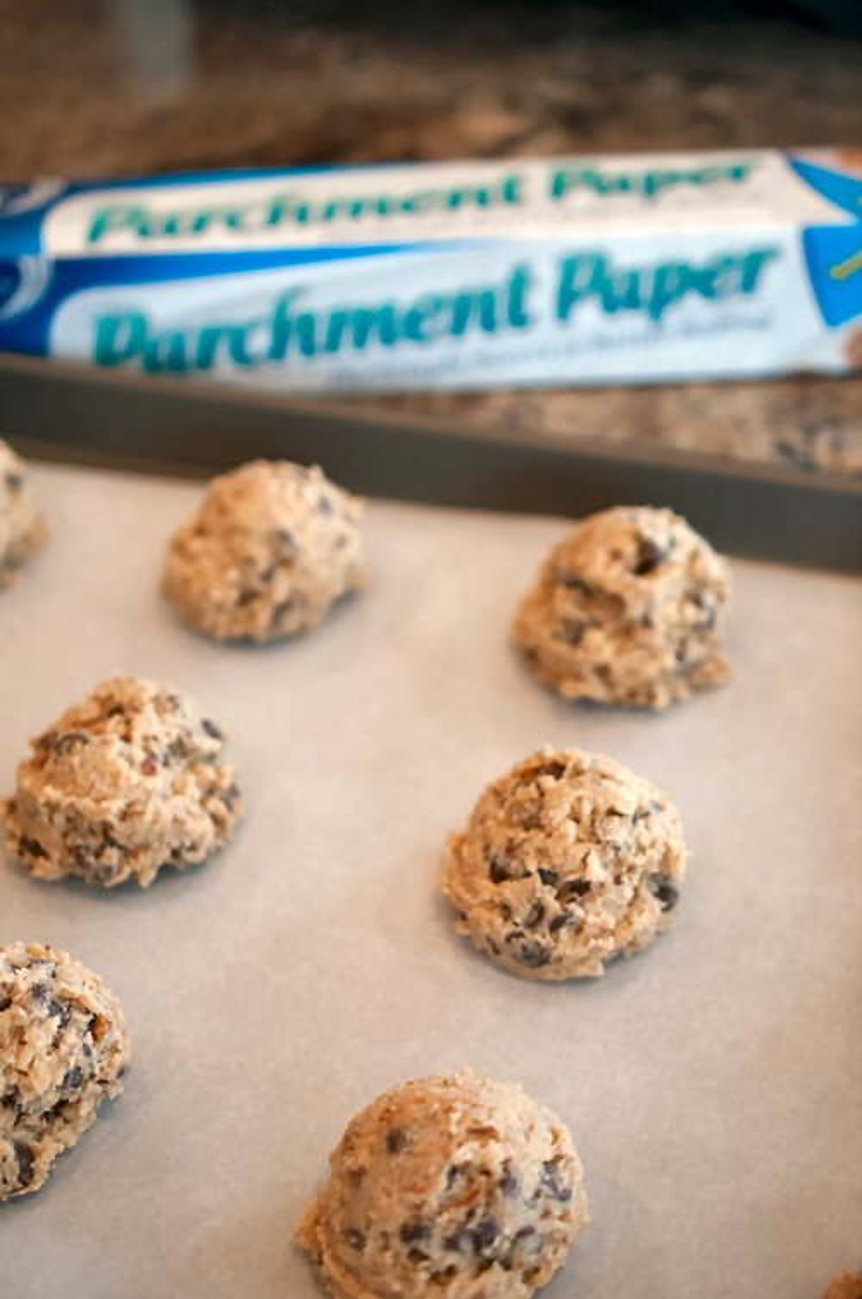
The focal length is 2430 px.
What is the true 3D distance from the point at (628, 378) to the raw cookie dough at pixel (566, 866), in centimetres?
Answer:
14.7 cm
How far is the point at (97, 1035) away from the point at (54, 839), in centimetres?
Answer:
4.3 cm
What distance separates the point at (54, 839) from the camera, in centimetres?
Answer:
41.2 cm
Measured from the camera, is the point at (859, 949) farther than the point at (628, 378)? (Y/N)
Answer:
N
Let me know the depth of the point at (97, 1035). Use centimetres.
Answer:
38.3 cm
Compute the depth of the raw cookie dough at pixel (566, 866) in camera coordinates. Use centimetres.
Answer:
40.0 cm
